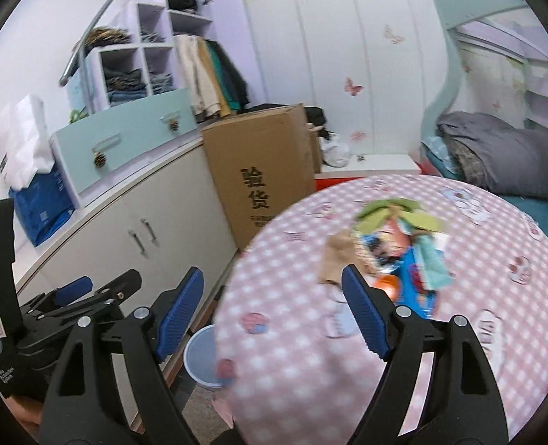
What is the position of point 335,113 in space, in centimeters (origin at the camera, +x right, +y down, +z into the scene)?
(42.6, -74.5, 132.6)

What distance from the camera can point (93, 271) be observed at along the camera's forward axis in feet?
1.60

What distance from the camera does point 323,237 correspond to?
1.034 feet

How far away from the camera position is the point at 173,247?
2.765 ft

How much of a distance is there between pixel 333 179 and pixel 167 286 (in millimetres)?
1068

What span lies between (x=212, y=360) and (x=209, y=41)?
1723 millimetres

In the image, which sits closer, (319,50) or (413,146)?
(319,50)

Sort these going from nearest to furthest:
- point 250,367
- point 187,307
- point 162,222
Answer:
1. point 187,307
2. point 250,367
3. point 162,222

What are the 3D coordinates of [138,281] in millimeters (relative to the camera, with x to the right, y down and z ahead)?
(-115, 52, 156)

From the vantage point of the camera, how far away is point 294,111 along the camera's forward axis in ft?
2.77

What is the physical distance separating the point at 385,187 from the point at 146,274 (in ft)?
2.65

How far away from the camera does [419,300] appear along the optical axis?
0.17 metres

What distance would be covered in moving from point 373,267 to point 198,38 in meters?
1.39

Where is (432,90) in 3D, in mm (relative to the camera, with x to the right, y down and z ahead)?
(1084, -875, 978)

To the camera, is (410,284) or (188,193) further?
(188,193)

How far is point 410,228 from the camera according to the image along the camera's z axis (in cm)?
23.3

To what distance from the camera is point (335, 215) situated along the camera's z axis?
35.4cm

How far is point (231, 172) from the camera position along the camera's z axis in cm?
100.1

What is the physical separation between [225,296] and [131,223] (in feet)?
1.92

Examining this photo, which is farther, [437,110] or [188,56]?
[437,110]

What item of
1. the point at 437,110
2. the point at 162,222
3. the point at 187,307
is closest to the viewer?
the point at 187,307

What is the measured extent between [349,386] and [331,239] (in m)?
0.18

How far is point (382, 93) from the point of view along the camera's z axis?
44.69 inches
